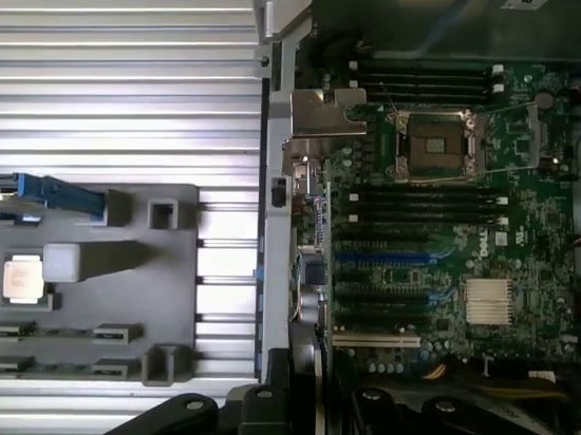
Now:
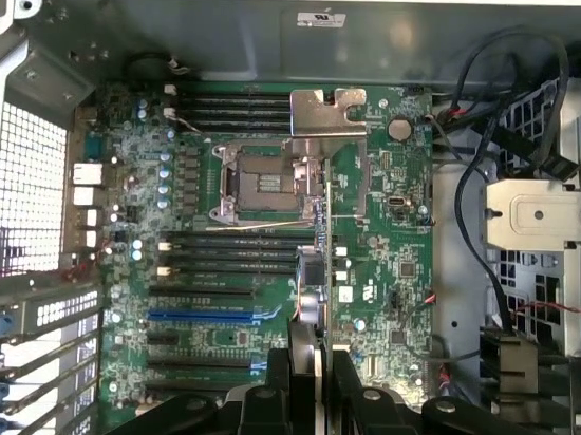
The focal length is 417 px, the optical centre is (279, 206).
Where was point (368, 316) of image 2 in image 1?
[520, 257]
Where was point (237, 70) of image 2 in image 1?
[407, 49]
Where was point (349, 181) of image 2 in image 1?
[501, 143]
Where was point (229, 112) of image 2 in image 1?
[398, 85]
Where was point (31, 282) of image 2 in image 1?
hidden
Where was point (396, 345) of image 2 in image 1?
[545, 282]
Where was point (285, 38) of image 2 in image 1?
[480, 20]
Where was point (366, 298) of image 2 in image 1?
[518, 242]
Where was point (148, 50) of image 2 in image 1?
[353, 30]
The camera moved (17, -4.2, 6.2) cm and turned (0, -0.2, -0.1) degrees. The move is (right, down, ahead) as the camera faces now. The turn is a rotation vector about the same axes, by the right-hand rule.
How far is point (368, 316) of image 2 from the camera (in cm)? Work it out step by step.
Match in image 1: (520, 257)
Lens distortion: small
Without the rotation = (520, 257) rotated by (0, 0.2, 0.1) degrees = (522, 258)
Shift in x = 522 − 368 = 154 px
Pixels from centre = 522 − 279 = 243 px
Depth = (focal length × move right − pixels from centre × move ahead) / shift = (417 × 17 − 243 × 6.2) / 154 = (7089 − 1506.6) / 154 = 5582.4 / 154 = 36.2 cm
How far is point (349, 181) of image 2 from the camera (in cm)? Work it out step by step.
Match in image 1: (501, 143)
Lens distortion: small
Without the rotation = (501, 143) rotated by (0, 0.2, 0.1) degrees = (503, 143)
Shift in x = 503 − 349 = 154 px
Pixels from centre = 503 − 279 = 224 px
Depth = (focal length × move right − pixels from centre × move ahead) / shift = (417 × 17 − 224 × 6.2) / 154 = (7089 − 1388.8) / 154 = 5700.2 / 154 = 37.0 cm
